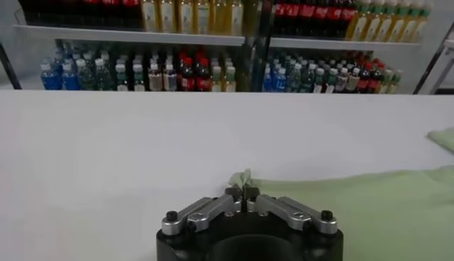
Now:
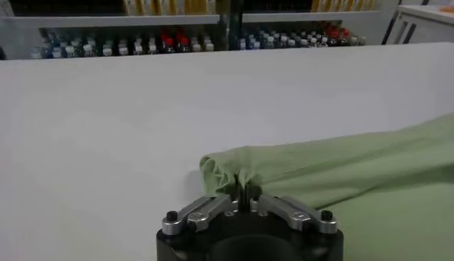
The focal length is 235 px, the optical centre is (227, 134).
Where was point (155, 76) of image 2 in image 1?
[163, 126]
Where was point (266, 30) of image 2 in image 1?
[293, 56]
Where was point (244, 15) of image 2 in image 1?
[272, 39]
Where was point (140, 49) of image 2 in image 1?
[155, 67]
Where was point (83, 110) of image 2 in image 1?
[46, 187]
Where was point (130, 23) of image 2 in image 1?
[147, 39]
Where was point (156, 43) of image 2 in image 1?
[173, 62]
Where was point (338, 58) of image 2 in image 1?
[401, 110]
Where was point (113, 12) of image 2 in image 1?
[130, 26]
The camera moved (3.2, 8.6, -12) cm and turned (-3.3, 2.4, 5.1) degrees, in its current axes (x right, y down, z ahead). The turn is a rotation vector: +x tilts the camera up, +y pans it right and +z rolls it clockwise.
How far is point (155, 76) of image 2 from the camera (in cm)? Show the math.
Match in image 1: (163, 126)
Lens distortion: small
Corrected for the turn = (163, 126) rotated by (3.3, -2.4, -5.1) degrees = (151, 119)
Parallax in y = 119 − 76 = 43 px
Pixels from centre = 119 − 134 = -15 px
Depth = (focal length × move down − pixels from centre × move ahead) ÷ parallax = (235 × 8.6 − (-15) × (-12)) ÷ 43 = (2021 − 180) ÷ 43 = 1841 ÷ 43 = 42.8 cm
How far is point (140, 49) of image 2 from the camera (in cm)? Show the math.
Match in image 1: (155, 67)
Lens distortion: small
Corrected for the turn = (155, 67) rotated by (3.3, -2.4, -5.1) degrees = (136, 58)
Parallax in y = 58 − 49 = 9 px, too small to triangulate
Depth ≈ 115.2 cm
